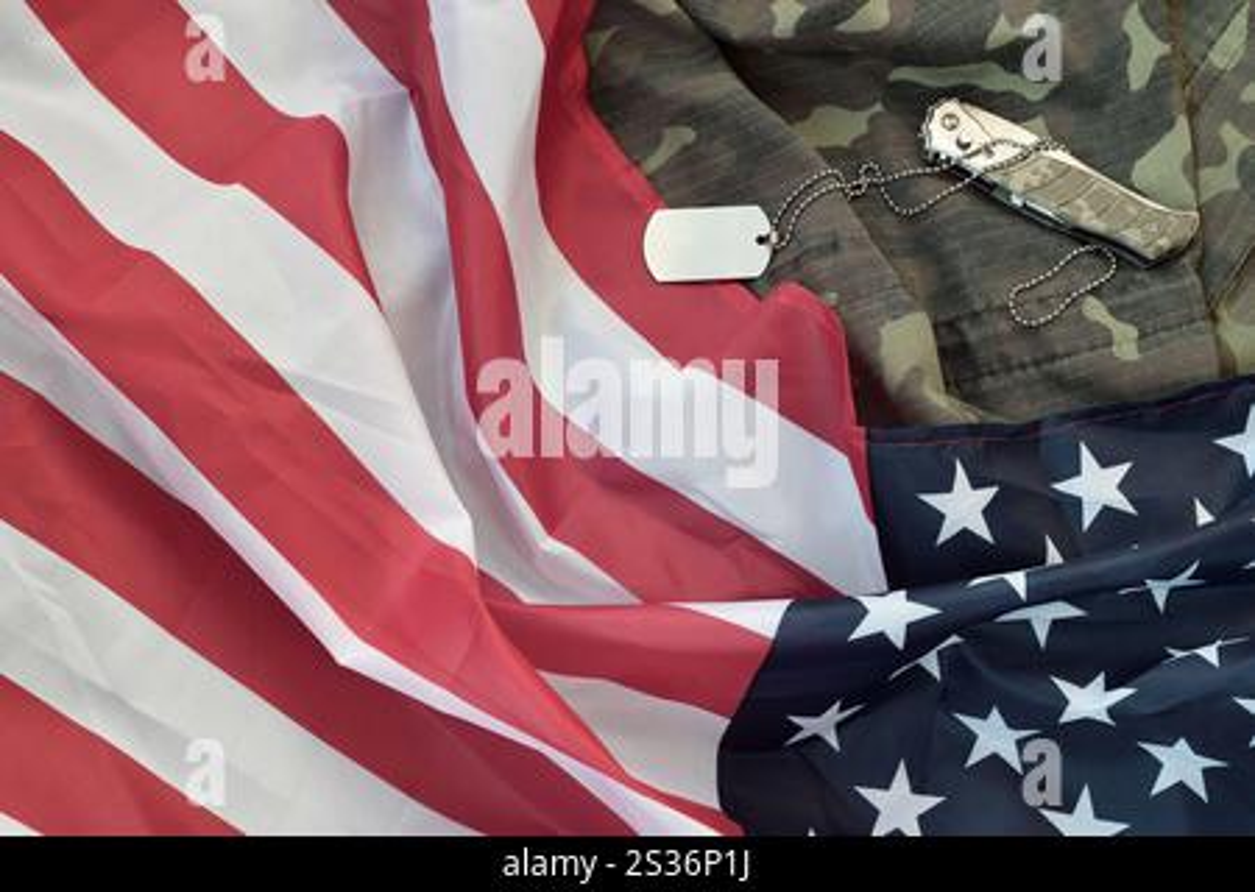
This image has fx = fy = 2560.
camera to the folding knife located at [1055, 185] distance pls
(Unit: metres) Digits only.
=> 1.014
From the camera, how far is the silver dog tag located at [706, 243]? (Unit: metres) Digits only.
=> 1.013
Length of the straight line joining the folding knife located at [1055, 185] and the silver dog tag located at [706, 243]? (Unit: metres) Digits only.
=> 0.140
